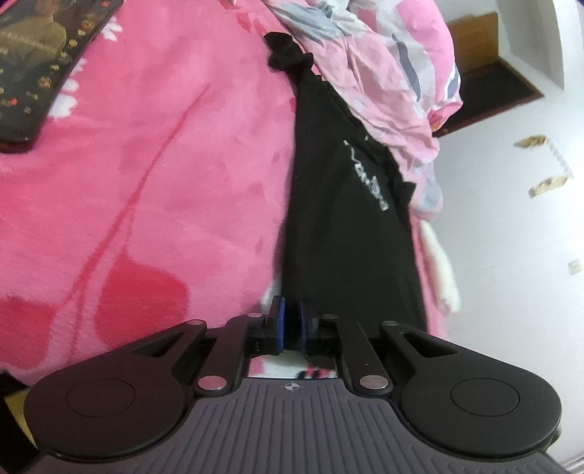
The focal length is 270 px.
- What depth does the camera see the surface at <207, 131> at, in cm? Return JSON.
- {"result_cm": 17.1}
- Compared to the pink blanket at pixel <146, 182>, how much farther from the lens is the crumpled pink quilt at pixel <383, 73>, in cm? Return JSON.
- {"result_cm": 49.5}
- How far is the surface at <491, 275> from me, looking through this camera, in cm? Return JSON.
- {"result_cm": 139.4}
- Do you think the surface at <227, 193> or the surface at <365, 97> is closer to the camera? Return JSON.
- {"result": "surface at <227, 193>"}
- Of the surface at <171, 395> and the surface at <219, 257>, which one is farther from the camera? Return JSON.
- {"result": "surface at <219, 257>"}
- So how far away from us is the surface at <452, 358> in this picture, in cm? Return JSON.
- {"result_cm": 6.6}
